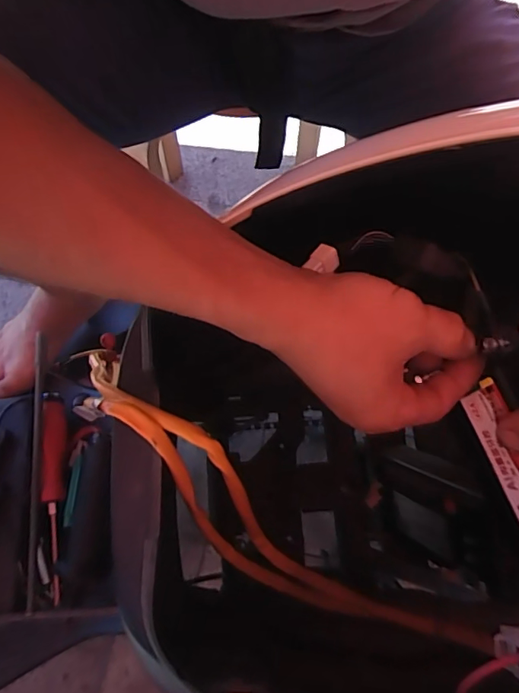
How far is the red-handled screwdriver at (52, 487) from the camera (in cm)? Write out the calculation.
Edges: (58, 396), (53, 605)
Actual size across the view ≈ 20.9 cm
Size in the image = √((58 - 53)² + (605 - 396)²) = 209 px
Focal length ≈ 500 px
Depth = focal length × actual size / size in the image = 500 × 20.9 / 209 = 50.0 cm
